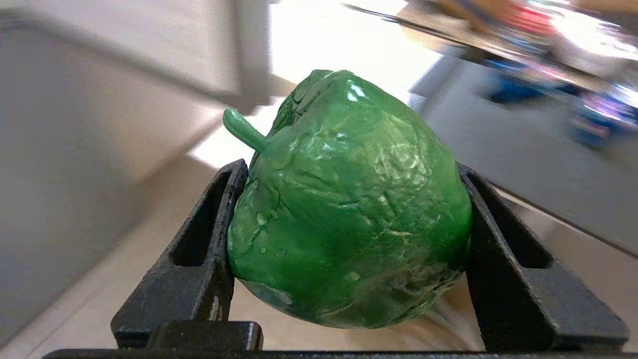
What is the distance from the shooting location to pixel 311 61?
51.5 centimetres

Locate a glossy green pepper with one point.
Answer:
(349, 210)

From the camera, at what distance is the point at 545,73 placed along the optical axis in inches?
20.97

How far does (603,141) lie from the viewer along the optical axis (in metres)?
0.449

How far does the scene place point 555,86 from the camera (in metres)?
0.521

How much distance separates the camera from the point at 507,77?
0.498 m

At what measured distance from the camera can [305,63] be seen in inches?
20.01

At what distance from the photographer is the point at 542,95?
511mm

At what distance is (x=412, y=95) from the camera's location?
48.2 centimetres
